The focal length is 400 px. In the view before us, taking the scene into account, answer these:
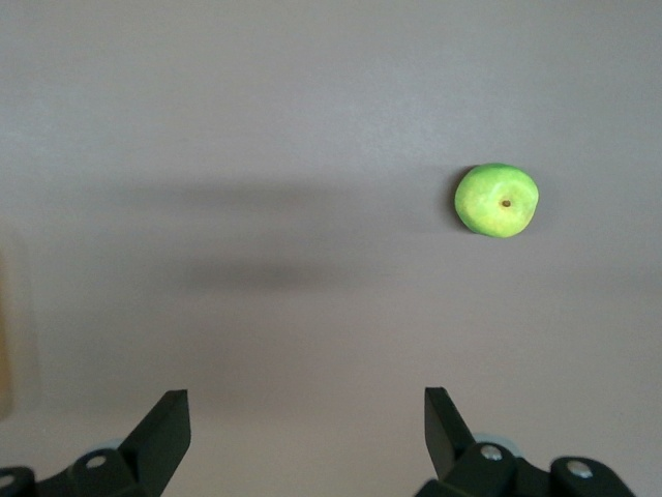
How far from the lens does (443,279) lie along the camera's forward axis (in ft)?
1.62

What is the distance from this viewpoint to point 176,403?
0.14 m

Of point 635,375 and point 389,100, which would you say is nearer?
point 389,100

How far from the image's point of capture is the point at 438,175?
466 mm

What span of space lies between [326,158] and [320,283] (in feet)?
0.49

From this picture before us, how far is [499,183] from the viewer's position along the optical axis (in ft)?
1.33

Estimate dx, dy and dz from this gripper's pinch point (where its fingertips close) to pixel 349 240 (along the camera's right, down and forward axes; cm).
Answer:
(3.0, -7.1, 32.1)

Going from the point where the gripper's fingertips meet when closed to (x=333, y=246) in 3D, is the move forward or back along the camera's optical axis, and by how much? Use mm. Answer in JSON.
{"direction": "forward", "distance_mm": 322}

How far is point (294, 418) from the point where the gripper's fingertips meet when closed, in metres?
0.41

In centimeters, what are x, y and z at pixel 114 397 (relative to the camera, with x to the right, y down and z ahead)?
(-29.4, 19.7, 53.3)

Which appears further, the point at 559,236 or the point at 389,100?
the point at 559,236

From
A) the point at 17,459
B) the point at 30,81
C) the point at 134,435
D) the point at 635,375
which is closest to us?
the point at 134,435

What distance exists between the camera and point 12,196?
18.64 inches

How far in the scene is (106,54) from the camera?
438mm

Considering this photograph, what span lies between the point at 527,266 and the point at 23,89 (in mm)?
622

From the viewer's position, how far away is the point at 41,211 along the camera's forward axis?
477mm

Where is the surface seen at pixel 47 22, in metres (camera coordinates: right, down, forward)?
(-0.311, -0.247, 0.432)

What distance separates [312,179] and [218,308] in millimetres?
200

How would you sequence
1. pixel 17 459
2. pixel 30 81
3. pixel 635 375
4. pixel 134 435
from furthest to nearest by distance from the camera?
pixel 17 459, pixel 635 375, pixel 30 81, pixel 134 435

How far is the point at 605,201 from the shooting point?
0.47 meters

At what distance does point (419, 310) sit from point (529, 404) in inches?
8.04

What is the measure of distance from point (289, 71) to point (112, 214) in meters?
0.27

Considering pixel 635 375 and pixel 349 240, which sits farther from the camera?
pixel 635 375

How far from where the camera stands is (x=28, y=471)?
0.10 metres

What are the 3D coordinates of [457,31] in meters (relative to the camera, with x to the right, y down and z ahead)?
(0.135, -0.237, 0.431)

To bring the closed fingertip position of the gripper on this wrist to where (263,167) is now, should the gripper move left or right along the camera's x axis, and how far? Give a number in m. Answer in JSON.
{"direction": "left", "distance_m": 0.071}

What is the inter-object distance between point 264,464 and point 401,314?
11.39 inches
